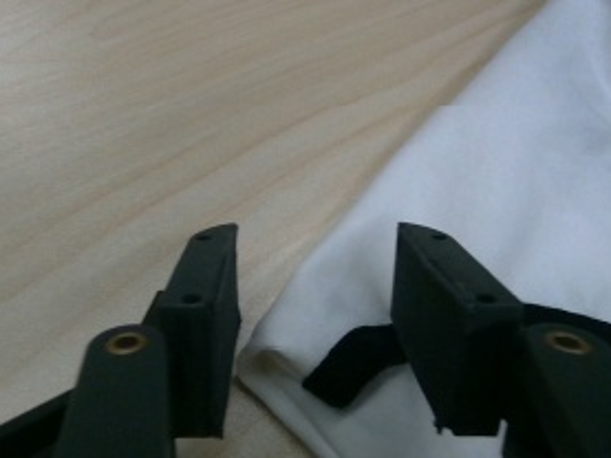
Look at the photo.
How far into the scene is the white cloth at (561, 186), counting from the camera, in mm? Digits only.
141

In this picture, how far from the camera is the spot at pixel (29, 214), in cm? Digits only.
11.4

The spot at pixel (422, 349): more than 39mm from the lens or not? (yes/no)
yes

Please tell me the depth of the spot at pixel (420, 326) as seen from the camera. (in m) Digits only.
0.084

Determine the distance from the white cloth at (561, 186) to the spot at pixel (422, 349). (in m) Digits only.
0.086

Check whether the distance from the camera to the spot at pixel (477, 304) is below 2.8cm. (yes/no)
no

